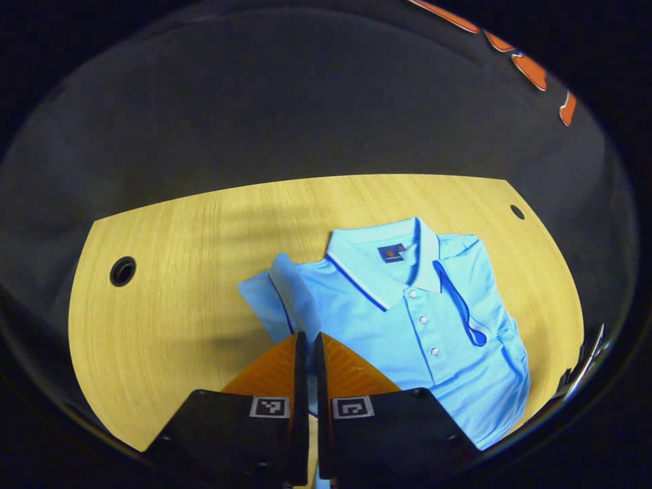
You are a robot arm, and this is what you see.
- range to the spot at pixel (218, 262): 0.24 m
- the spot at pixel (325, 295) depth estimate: 0.23 m
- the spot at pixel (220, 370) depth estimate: 0.16 m
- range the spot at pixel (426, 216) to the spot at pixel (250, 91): 0.31 m
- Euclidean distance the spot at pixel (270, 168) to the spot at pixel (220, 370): 0.30 m
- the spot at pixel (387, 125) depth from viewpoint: 0.25 m
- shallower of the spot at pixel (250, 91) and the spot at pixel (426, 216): the spot at pixel (250, 91)
